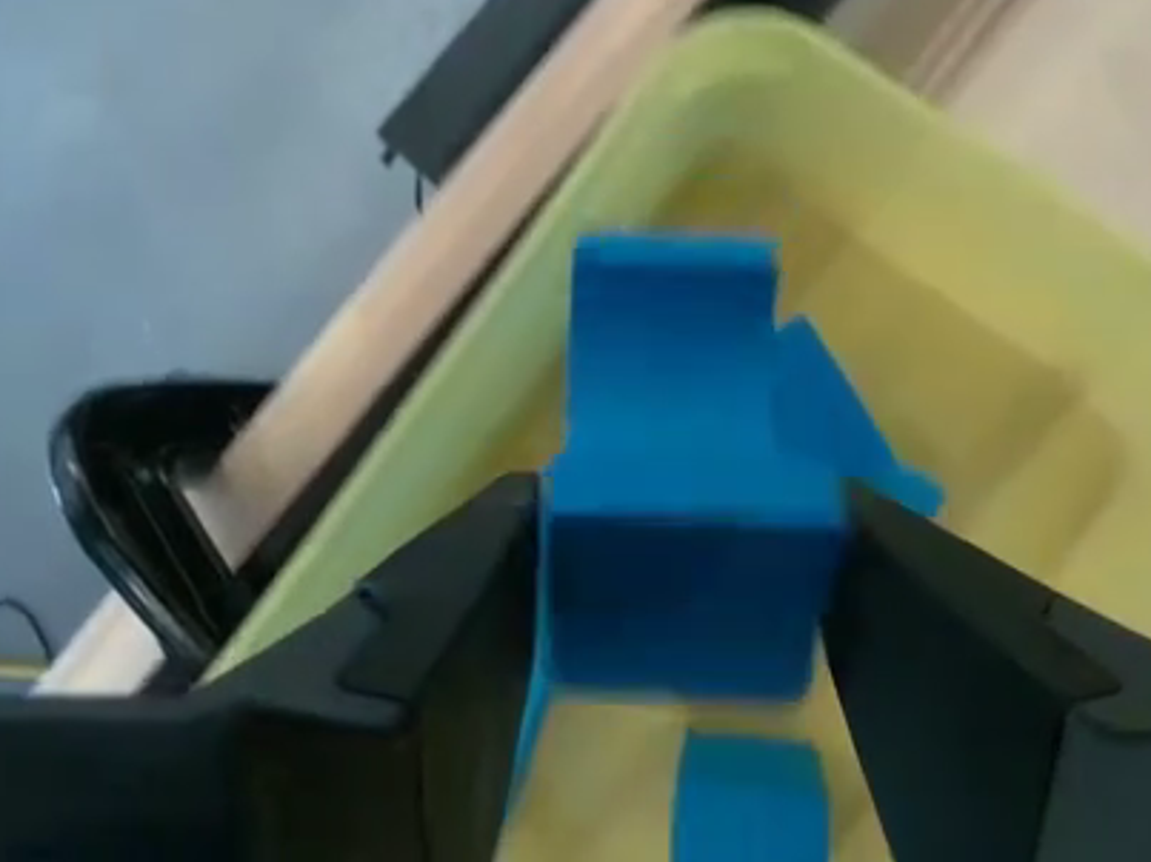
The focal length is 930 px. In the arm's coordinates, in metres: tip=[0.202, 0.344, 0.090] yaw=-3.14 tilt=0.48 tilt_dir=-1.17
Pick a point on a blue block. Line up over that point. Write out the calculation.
Blue block: pixel (749, 780)
Spot straight below the gripper: (691, 520)
Gap right in the picture ≈ 0.003 m
Gap up in the picture ≈ -0.055 m
Picture right, in the arm's axes = (cos(yaw), sin(yaw)) = (cos(-3.14), sin(-3.14)) = (-1.000, -0.002)
Picture up, in the arm's axes = (-sin(yaw), cos(yaw)) = (0.002, -1.000)
Move = gap right × picture right + gap up × picture up = 0.003 × (-1.000, -0.002) + (-0.055) × (0.002, -1.000) = (-0.003, 0.055) m
Target = tip + move = (0.202, 0.344) + (-0.003, 0.055) = (0.199, 0.399) m
Distance to move = √((-0.003)² + 0.055²) = 0.055 m
Lined up to begin with (within 0.02 m)? 0.055 ≥ 0.02, so no
